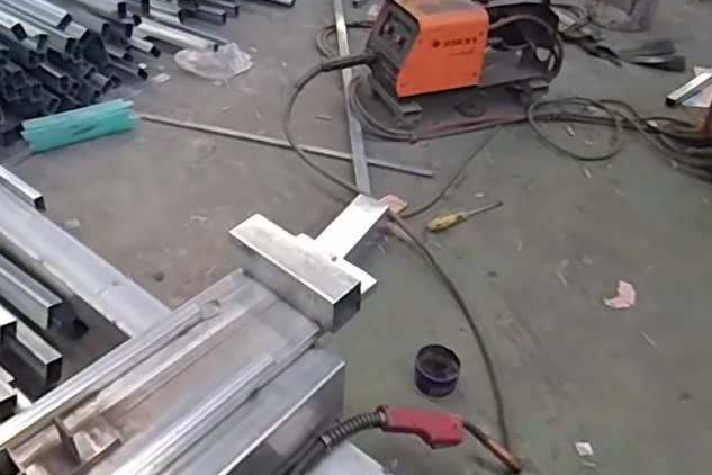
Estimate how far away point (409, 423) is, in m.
0.944
